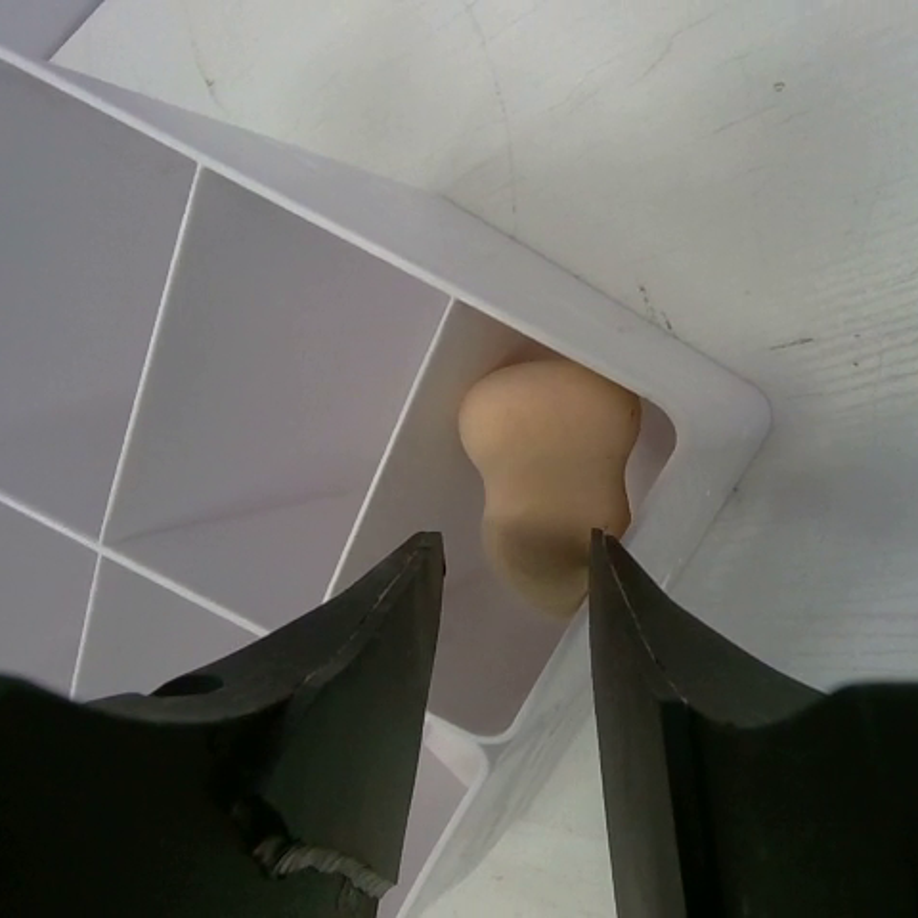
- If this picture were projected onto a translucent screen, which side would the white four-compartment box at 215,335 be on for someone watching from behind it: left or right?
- right
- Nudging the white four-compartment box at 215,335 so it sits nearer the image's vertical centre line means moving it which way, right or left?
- right
